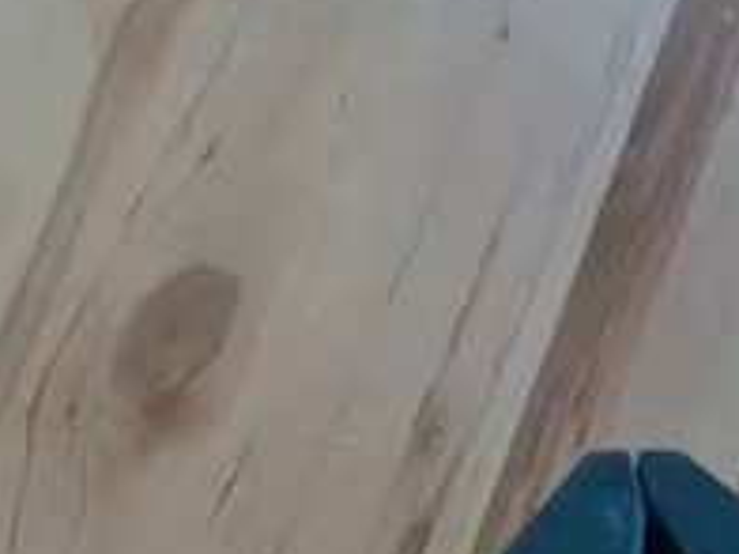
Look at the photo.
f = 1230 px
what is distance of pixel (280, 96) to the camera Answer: 0.238 meters.
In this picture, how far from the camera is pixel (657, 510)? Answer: 0.089 meters.
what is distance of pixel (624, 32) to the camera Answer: 0.242 meters.
